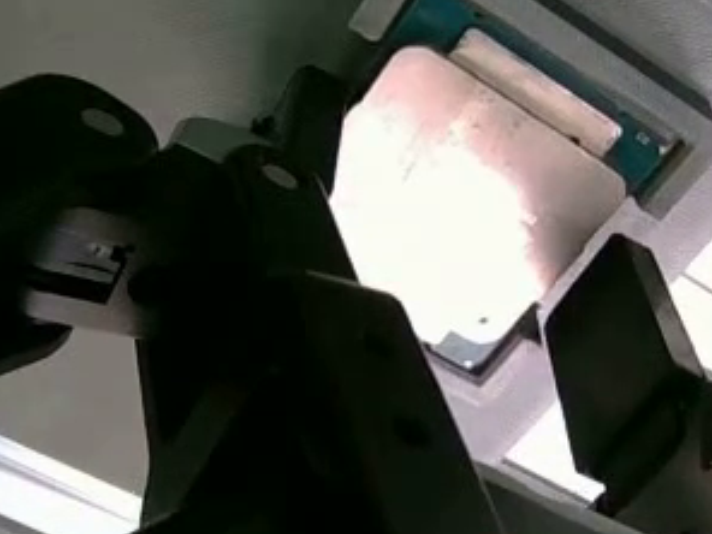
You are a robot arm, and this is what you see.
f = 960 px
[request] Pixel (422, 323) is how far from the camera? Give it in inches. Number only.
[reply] 6
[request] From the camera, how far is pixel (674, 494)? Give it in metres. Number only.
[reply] 0.11
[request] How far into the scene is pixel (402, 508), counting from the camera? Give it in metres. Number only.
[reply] 0.07
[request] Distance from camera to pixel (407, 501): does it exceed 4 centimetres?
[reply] yep
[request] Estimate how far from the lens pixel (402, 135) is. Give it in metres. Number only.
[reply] 0.14
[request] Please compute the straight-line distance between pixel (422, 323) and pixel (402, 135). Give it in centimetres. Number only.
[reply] 3
